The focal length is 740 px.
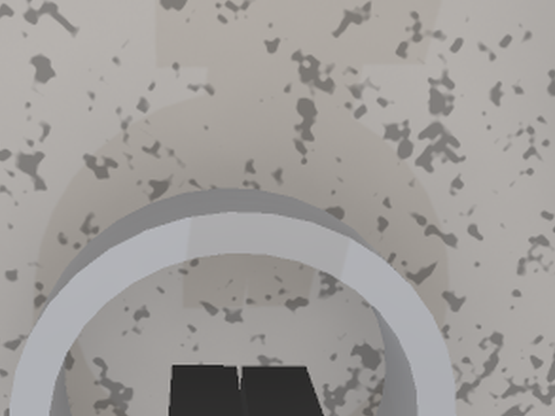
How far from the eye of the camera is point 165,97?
6.13 inches

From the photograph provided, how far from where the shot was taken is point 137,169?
6.23 inches

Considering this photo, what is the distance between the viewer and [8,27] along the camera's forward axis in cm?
14.8

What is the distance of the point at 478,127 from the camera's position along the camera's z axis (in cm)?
16.7

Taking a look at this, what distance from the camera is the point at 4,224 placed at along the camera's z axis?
15.6 centimetres

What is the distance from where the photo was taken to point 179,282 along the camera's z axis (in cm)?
16.5

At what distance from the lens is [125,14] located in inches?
5.95

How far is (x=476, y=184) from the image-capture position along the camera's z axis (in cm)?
17.0

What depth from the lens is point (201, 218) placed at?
13.8 centimetres
